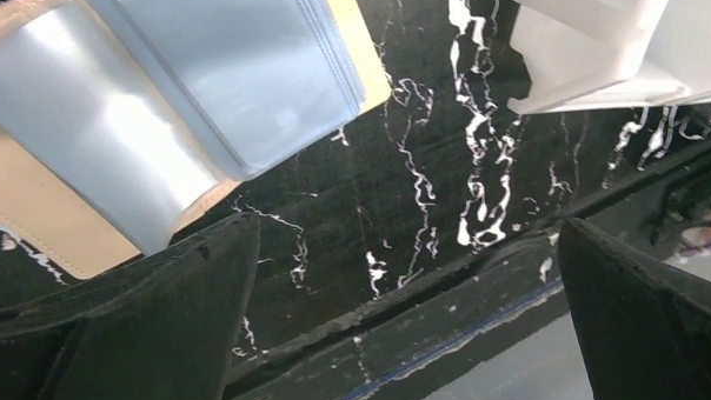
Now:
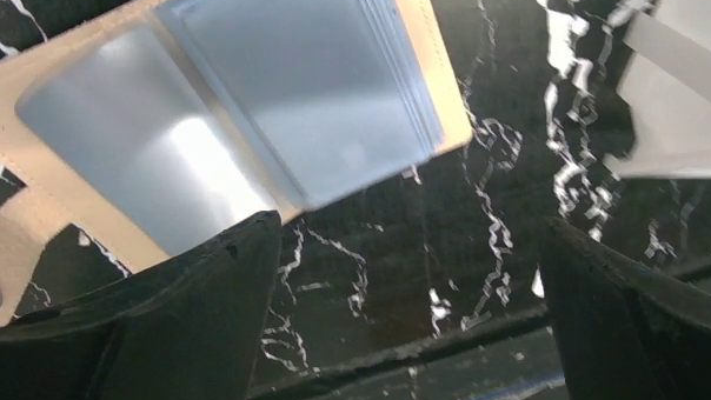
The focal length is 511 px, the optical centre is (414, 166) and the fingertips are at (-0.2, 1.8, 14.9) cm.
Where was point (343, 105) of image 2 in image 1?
[273, 71]
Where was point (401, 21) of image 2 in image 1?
out of view
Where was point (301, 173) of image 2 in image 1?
[239, 143]
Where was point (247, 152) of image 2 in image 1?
[183, 126]
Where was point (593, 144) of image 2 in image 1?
[494, 93]
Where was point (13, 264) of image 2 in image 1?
out of view
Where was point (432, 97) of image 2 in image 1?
[353, 59]
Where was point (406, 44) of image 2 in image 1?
[326, 9]
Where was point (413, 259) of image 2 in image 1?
[348, 222]
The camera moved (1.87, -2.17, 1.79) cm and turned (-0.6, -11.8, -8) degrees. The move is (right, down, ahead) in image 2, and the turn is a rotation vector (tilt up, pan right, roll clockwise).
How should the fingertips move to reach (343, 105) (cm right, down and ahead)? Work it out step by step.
Match in image 1: (273, 71)
Lens distortion: small
Corrected for the turn = (273, 71) rotated by (0.6, 11.8, 8) degrees = (395, 58)
Shift in x = 395 - 343 = 52 px
Pixels from centre = 395 - 414 = -19 px
Depth = (focal length * move right - pixels from centre * move ahead) / shift = (511 * 1.87 - (-19) * 1.79) / 52 = (955.57 - (-34.01)) / 52 = 989.58 / 52 = 19.0 cm
Right of the camera = (x - centre x) * depth / focal length = (343 - 414) * 19.0 / 511 = -2.6 cm
Down from the camera = (y - centre y) * depth / focal length = (105 - 166) * 19.0 / 511 = -2.3 cm
Offset = (right, down, depth) - fingertips = (-2.6, -2.3, 19.0) - (-0.2, 1.8, 14.9) = (-2.4, -4.1, 4.1) cm
Between the fingers? no
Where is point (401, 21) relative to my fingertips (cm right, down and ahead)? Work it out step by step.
Match in image 1: out of view, so can't triangulate
Depth by eye: about 18.0 cm
Right of the camera = (x - centre x) * depth / focal length = (401 - 414) * 18.0 / 511 = -0.5 cm
Down from the camera = (y - centre y) * depth / focal length = (21 - 166) * 18.0 / 511 = -5.1 cm
Offset = (right, down, depth) - fingertips = (-0.5, -5.1, 18.0) - (-0.2, 1.8, 14.9) = (-0.3, -6.9, 3.1) cm
Between the fingers? no
